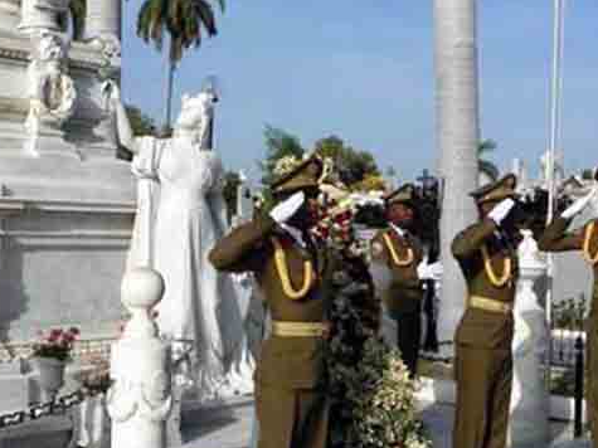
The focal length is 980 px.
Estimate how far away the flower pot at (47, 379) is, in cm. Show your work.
Endpoints: (48, 356), (48, 402)
True size ≈ 32.5 cm
Size in pixels = 402 − 356 = 46 px
Depth = focal length × true size ÷ size in pixels = 980 × 32.5 ÷ 46 = 692.4 cm
